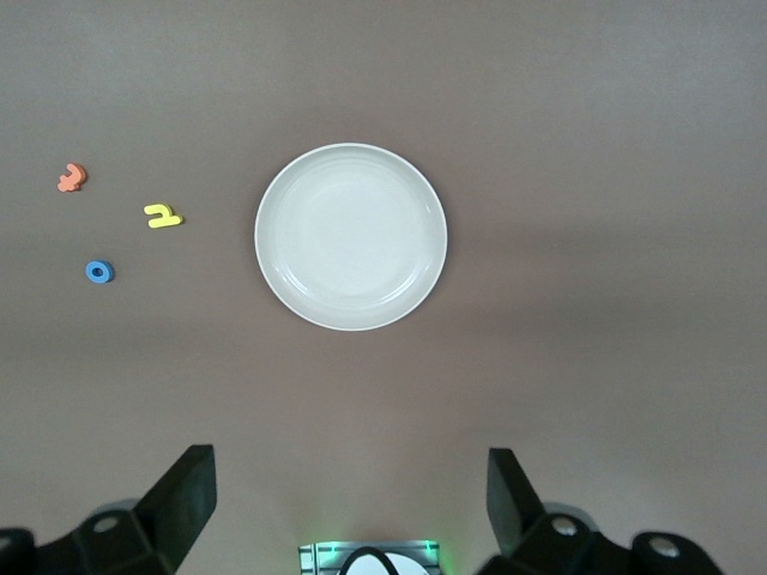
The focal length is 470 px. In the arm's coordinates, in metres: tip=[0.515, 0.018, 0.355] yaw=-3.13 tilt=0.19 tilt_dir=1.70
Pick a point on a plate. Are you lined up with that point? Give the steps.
Plate: at (352, 228)
Going straight down, the gripper lands at: (364, 246)
Gap right in the image ≈ -0.012 m
Gap up in the image ≈ 0.021 m
Image right, in the arm's axes = (cos(yaw), sin(yaw)) = (cos(-3.13), sin(-3.13)) = (-1.000, -0.012)
Image up, in the arm's axes = (-sin(yaw), cos(yaw)) = (0.012, -1.000)
Move = gap right · image right + gap up · image up = -0.012 · (-1.000, -0.012) + 0.021 · (0.012, -1.000) = (0.012, -0.021) m
Target = tip + move = (0.515, 0.018) + (0.012, -0.021) = (0.527, -0.003) m
Distance to move = √(0.012² + (-0.021)²) = 0.024 m
Lined up (within 0.02 m)? 0.024 ≥ 0.02, so no
